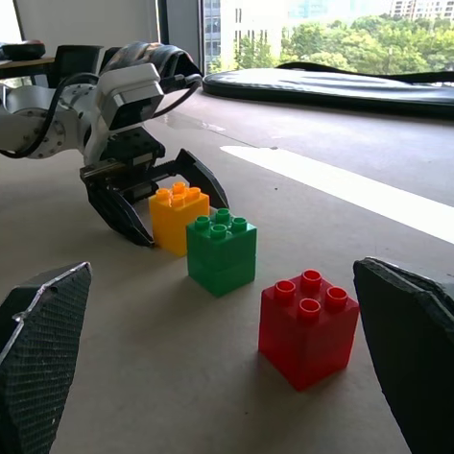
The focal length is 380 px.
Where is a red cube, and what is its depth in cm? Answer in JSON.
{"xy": [308, 326], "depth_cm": 15.7}
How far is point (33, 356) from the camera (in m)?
0.069
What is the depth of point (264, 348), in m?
0.187
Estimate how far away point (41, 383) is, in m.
0.072
